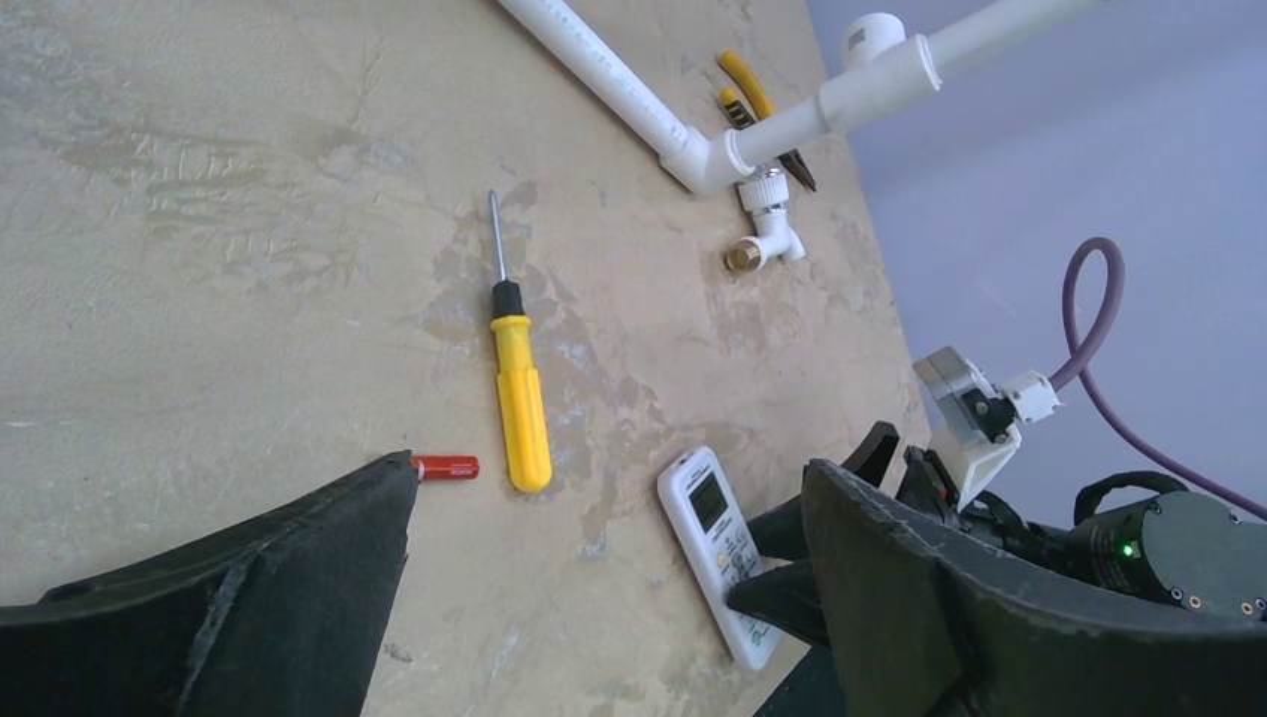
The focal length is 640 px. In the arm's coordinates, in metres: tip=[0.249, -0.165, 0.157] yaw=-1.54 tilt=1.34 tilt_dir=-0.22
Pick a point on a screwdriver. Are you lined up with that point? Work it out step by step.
Screwdriver: at (516, 372)
Where the gripper would land, going straight down: (342, 527)
Error right in the picture: about 0.060 m
Error up in the picture: about 0.075 m
Picture right, in the arm's axes = (cos(yaw), sin(yaw)) = (cos(-1.54), sin(-1.54)) = (0.031, -1.000)
Picture up, in the arm's axes = (-sin(yaw), cos(yaw)) = (1.000, 0.031)
Move = error right * picture right + error up * picture up = 0.060 * (0.031, -1.000) + 0.075 * (1.000, 0.031) = (0.077, -0.058) m
Target = tip + move = (0.249, -0.165) + (0.077, -0.058) = (0.326, -0.223) m
Length of the move = sqrt(0.077^2 + (-0.058)^2) = 0.096 m
Lined up (within 0.02 m)? 0.096 >= 0.02, so no
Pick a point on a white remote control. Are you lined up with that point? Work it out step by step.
White remote control: at (692, 486)
Where the gripper would land, going straight down: (342, 527)
Error right in the picture: about 0.185 m
Error up in the picture: about 0.041 m
Picture right, in the arm's axes = (cos(yaw), sin(yaw)) = (cos(-1.54), sin(-1.54)) = (0.031, -1.000)
Picture up, in the arm's axes = (-sin(yaw), cos(yaw)) = (1.000, 0.031)
Move = error right * picture right + error up * picture up = 0.185 * (0.031, -1.000) + 0.041 * (1.000, 0.031) = (0.047, -0.184) m
Target = tip + move = (0.249, -0.165) + (0.047, -0.184) = (0.296, -0.349) m
Length of the move = sqrt(0.047^2 + (-0.184)^2) = 0.190 m
Lined up (within 0.02 m)? 0.190 >= 0.02, so no
